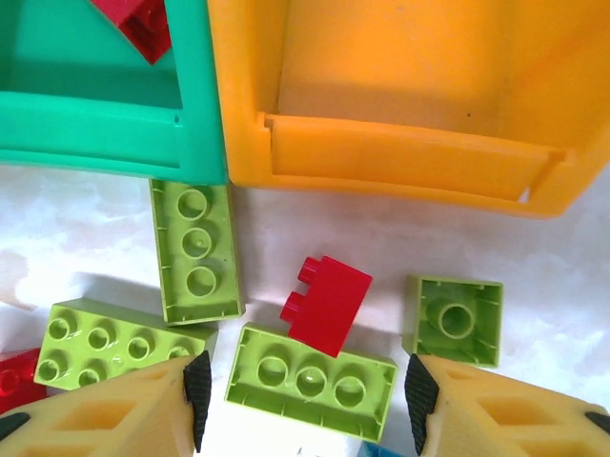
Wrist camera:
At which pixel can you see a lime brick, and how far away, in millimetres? <310, 382>, 154 millimeters
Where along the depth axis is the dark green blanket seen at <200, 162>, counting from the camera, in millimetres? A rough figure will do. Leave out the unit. no dark green blanket visible
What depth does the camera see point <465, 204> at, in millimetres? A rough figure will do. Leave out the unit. 135
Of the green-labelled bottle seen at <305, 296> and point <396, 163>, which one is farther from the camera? no green-labelled bottle in view
